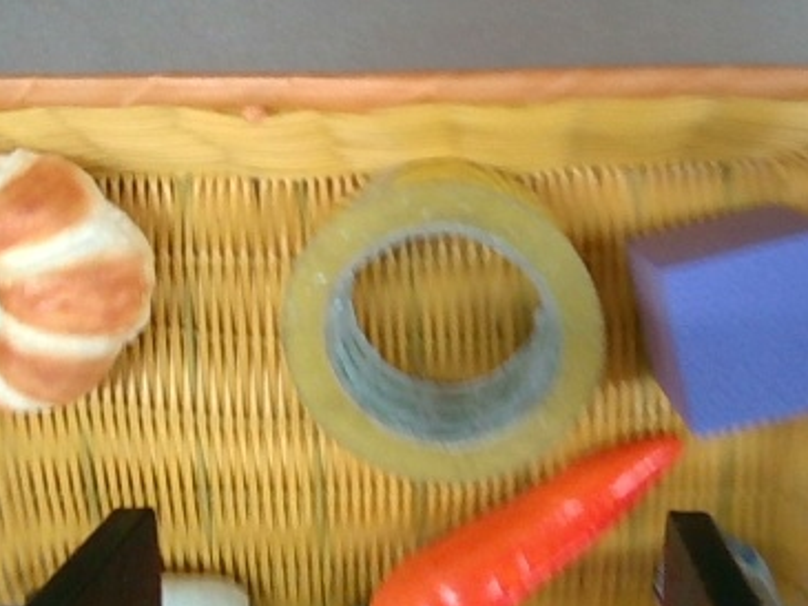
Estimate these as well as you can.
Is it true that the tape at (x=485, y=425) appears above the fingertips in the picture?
yes
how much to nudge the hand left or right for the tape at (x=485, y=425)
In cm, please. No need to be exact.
right 2 cm
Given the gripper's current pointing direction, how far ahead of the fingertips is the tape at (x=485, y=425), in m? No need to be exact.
0.15 m
